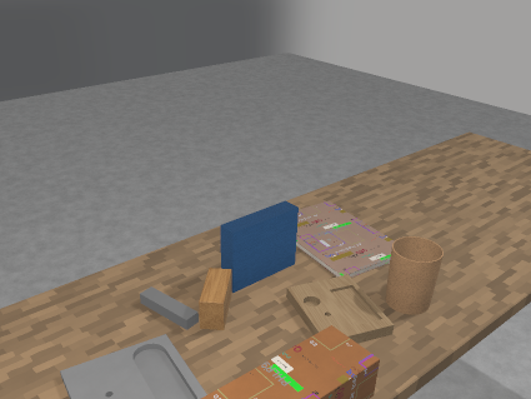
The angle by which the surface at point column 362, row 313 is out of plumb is 89 deg.
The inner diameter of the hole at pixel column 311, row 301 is 27 millimetres.
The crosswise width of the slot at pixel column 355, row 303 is 43 millimetres.
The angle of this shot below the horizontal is 26 deg.
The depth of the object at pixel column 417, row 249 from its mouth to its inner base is 98 millimetres.
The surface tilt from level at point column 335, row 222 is 0 deg.
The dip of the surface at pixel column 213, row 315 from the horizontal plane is 90 deg.
